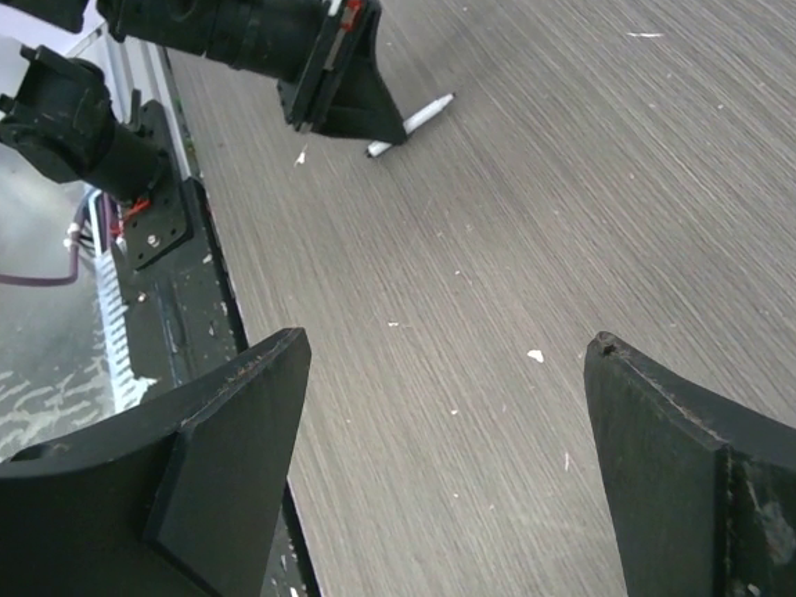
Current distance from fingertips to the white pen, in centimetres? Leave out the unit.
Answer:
35.2
